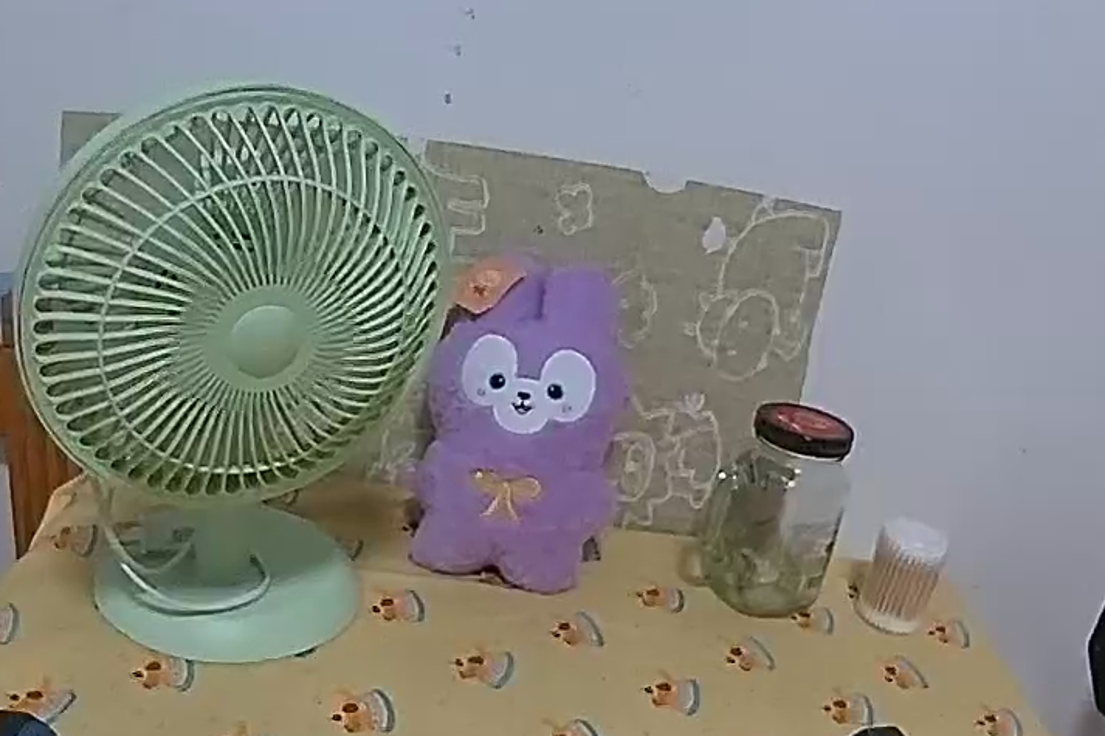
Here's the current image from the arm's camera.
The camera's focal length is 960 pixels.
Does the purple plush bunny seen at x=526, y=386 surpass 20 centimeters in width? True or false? False
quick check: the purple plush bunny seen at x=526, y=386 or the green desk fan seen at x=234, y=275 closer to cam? The green desk fan
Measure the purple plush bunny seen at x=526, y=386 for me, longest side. 22.0 centimeters
